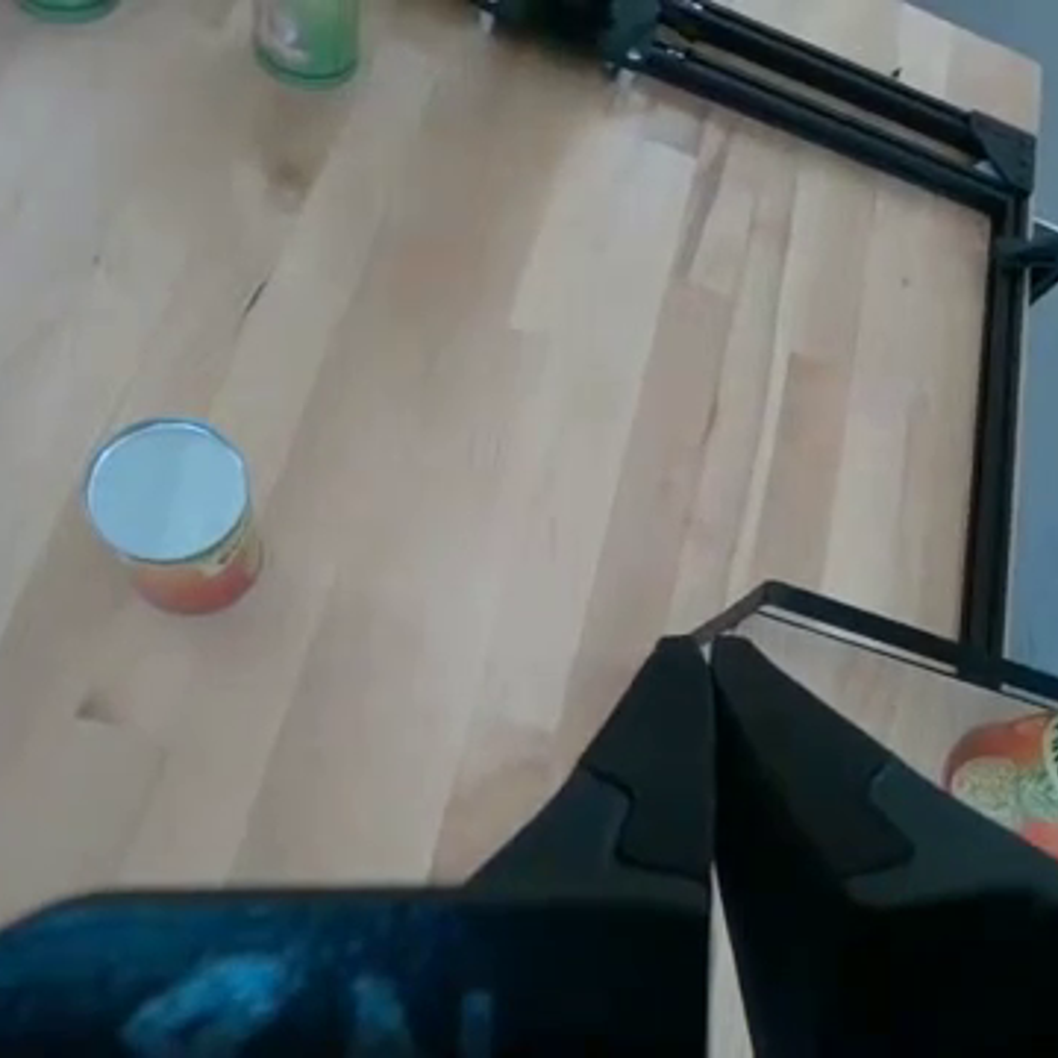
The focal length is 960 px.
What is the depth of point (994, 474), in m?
0.655
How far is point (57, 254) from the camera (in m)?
0.540
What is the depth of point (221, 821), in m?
0.467
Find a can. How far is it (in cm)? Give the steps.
Location: (168, 480)
Edge pixels: (118, 557), (246, 469)
Size in the image = sqrt((246 - 118)^2 + (557 - 469)^2) = 155 px
Real size: about 6.5 cm
Distance = focal length * real size / size in the image = 960 * 6.5 / 155 = 40.3 cm
